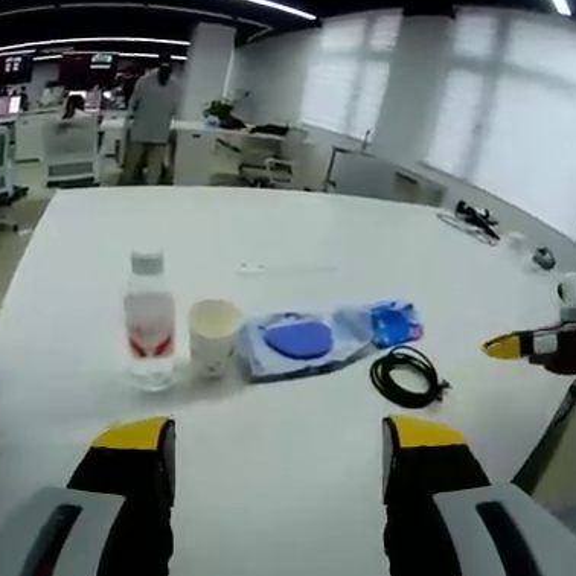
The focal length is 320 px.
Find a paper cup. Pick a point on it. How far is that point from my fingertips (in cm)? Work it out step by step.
Where the fingertips would meet: pixel (272, 405), depth ≈ 12.4 cm
Paper cup: pixel (215, 320), depth ≈ 38.4 cm
Forward = object depth - fingertip depth = 38.4 - 12.4 = 26.0 cm
Right of the fingertips ≈ -7.3 cm
Down from the fingertips ≈ -0.2 cm
Straight-line distance = √(forward² + right² + down²) = √(26.0² + (-7.3)² + (-0.2)²) = 27.0 cm
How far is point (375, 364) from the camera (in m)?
0.47
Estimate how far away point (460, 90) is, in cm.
228.5
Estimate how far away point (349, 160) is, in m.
1.82
